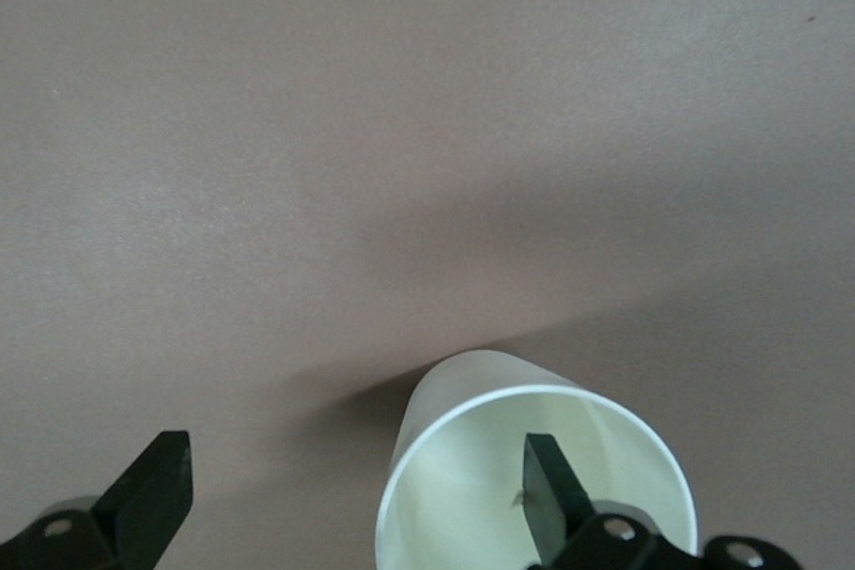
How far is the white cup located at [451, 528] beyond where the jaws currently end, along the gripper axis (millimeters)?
Approximately 30 mm

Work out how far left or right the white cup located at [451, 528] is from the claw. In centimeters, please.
Right 3.1 cm

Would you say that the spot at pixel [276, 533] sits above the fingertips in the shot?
No

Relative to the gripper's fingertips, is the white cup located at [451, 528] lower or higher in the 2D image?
Lower

